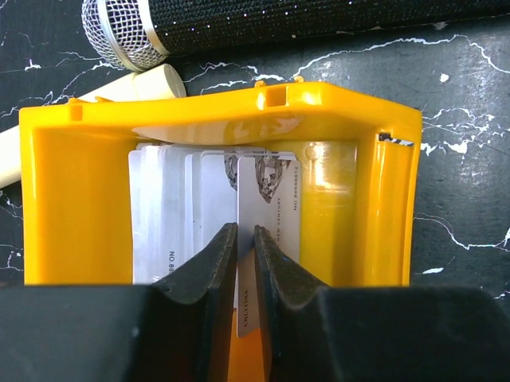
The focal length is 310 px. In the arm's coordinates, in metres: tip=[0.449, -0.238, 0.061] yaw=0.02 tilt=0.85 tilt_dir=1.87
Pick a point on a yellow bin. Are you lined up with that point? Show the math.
Yellow bin: pixel (72, 200)
Going straight down, the gripper lands at: (245, 231)
Gap right in the picture ≈ -0.090 m
Gap up in the picture ≈ 0.014 m
Picture right, in the arm's axes = (cos(yaw), sin(yaw)) = (cos(0.02), sin(0.02)) = (1.000, 0.020)
Picture up, in the arm's axes = (-sin(yaw), cos(yaw)) = (-0.020, 1.000)
Move = gap right · picture right + gap up · picture up = -0.090 · (1.000, 0.020) + 0.014 · (-0.020, 1.000) = (-0.090, 0.012) m
Goal = tip + move = (0.449, -0.238) + (-0.090, 0.012) = (0.359, -0.226) m
Distance to move = √((-0.090)² + 0.012²) = 0.091 m
Lined up (within 0.02 m)? 0.091 ≥ 0.02, so no
